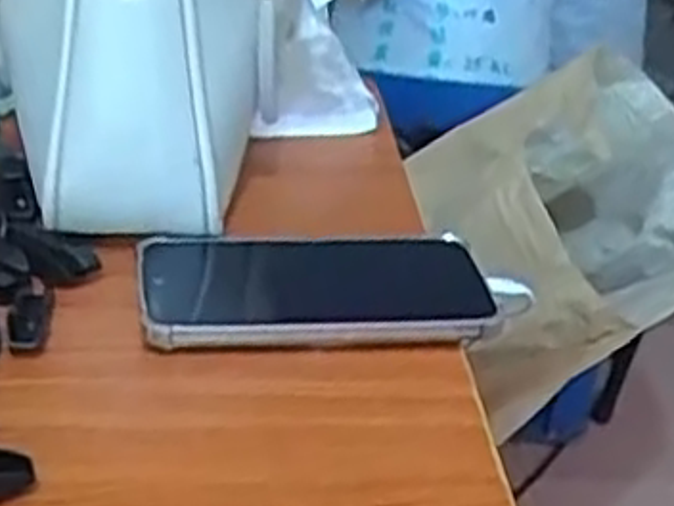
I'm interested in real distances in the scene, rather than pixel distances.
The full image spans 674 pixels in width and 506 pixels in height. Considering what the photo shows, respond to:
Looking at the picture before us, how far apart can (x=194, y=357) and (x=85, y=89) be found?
14.1 cm

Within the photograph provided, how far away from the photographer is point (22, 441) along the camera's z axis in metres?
0.466

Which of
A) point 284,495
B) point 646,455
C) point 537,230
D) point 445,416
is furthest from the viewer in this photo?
point 646,455

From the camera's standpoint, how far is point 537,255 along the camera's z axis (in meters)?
0.833

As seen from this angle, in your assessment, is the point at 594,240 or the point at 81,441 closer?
the point at 81,441

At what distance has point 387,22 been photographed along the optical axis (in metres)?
1.611

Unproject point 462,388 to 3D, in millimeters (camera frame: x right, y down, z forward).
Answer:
(56, 60, 530)

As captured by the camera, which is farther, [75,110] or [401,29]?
[401,29]

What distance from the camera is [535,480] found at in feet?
4.442

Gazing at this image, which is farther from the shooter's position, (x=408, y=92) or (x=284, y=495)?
(x=408, y=92)

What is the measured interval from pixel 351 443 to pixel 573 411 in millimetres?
1008

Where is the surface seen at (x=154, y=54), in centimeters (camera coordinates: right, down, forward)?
(-8.8, -9.6, 57.4)

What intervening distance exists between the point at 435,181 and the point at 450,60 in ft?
2.103

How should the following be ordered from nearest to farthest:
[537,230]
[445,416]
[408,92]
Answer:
[445,416] → [537,230] → [408,92]

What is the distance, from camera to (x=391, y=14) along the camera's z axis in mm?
1613

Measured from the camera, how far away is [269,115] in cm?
66.3

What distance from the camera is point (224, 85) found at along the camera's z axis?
614 millimetres

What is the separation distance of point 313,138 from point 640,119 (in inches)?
19.02

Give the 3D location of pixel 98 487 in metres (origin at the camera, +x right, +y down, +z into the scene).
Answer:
(-0.092, 0.090, 0.452)

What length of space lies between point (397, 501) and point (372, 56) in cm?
121.1

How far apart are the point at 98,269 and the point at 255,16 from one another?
157 mm

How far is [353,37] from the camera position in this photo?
63.04 inches

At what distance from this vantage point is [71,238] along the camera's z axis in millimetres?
587
